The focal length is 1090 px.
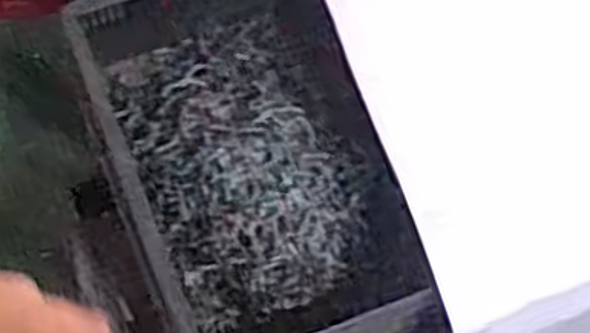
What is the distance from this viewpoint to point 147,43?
99.6 centimetres

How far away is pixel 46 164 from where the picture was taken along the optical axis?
4.874ft

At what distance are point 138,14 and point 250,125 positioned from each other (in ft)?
0.452

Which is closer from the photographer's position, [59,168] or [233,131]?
[233,131]

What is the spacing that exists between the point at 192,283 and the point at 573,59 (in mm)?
546

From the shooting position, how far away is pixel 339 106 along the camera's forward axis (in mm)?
973

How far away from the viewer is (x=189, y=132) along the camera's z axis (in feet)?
3.095

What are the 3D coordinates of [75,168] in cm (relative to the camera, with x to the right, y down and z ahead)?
(-30.0, 0.2, 148.3)

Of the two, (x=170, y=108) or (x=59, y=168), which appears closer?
(x=170, y=108)

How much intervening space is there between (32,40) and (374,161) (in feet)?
1.933

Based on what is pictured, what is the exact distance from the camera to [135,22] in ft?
3.232

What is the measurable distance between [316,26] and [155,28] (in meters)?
0.146

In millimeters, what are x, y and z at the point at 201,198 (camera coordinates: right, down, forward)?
(-79, 27, 921)

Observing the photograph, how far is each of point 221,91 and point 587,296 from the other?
53.8 cm

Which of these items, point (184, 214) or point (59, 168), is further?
point (59, 168)

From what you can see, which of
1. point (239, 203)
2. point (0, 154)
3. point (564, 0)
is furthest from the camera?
point (0, 154)

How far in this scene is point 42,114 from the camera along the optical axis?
1440 mm

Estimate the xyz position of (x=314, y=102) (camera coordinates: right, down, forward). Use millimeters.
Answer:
(18, -57, 977)

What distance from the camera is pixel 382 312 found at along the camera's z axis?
33.52 inches

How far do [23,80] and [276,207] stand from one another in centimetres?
62.1

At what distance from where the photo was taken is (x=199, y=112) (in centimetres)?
95.9

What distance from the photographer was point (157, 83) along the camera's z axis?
99.4cm

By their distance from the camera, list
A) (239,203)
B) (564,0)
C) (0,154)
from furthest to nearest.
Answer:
1. (0,154)
2. (564,0)
3. (239,203)
